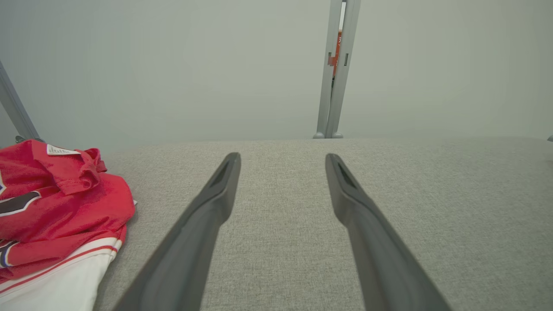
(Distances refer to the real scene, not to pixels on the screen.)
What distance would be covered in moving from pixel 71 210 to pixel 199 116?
49.7cm

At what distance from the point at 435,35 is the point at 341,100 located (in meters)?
0.321

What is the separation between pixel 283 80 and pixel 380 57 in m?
0.297

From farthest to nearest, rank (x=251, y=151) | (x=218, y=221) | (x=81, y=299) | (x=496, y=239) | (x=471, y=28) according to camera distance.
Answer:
(x=471, y=28) > (x=251, y=151) > (x=496, y=239) > (x=81, y=299) > (x=218, y=221)

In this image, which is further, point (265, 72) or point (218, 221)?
point (265, 72)

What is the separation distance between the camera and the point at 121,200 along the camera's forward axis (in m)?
0.240

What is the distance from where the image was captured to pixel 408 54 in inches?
24.40

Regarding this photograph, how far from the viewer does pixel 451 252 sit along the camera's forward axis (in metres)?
0.205

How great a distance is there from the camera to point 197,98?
25.76 inches

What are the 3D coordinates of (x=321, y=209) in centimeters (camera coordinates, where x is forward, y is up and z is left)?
(25.3, -7.3, -5.5)

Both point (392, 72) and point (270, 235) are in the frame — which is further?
point (392, 72)

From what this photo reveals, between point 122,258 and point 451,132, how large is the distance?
98.9 centimetres

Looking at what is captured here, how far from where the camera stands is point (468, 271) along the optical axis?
188mm

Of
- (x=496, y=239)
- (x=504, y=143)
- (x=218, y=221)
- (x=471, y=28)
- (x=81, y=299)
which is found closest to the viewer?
(x=218, y=221)

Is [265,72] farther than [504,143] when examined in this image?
Yes

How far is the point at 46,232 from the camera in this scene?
0.195 m

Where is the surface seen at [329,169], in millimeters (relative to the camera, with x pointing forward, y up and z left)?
(100, -10, -26)

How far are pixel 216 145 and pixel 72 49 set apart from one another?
559 millimetres

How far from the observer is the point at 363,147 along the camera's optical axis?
0.395 m

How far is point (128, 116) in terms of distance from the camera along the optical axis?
67.2 cm

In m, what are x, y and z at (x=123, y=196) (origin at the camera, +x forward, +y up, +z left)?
(0.245, -0.056, 0.180)

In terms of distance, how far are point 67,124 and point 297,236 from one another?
863 mm

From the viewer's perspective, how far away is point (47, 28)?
0.531 meters
